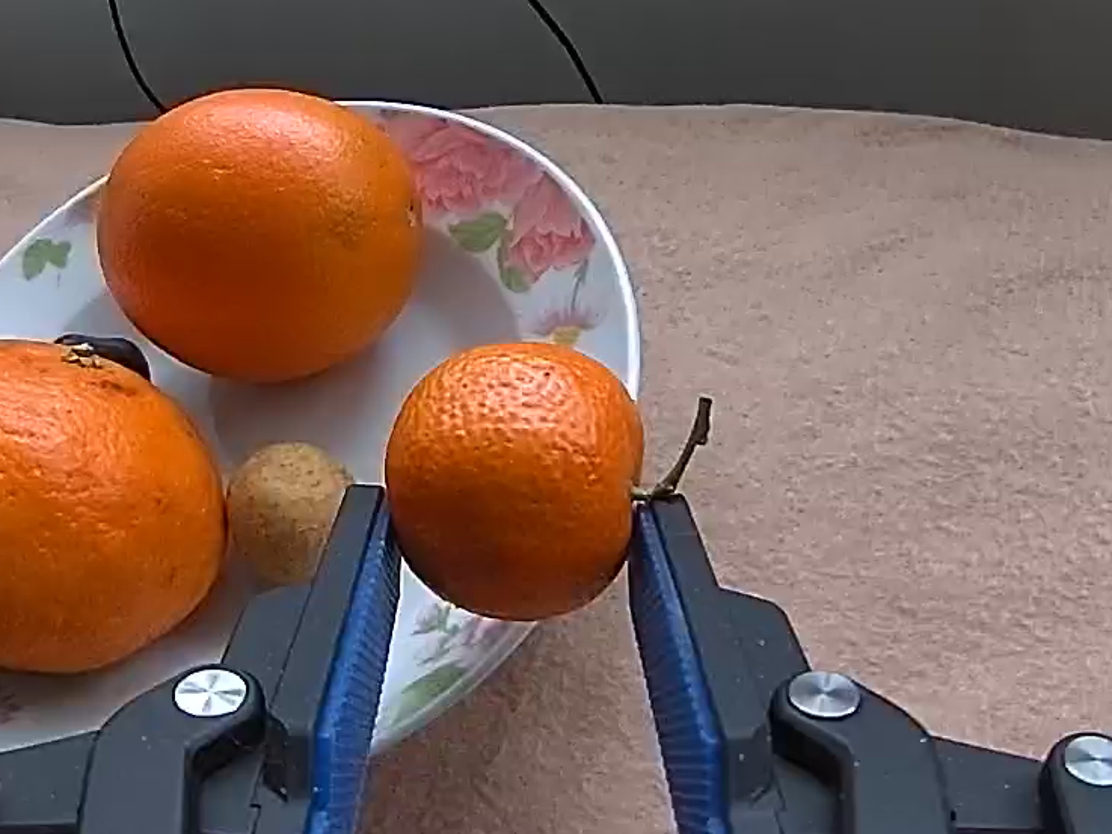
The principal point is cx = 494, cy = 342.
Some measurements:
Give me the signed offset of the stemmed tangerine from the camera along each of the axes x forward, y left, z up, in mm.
(104, -1, -22)
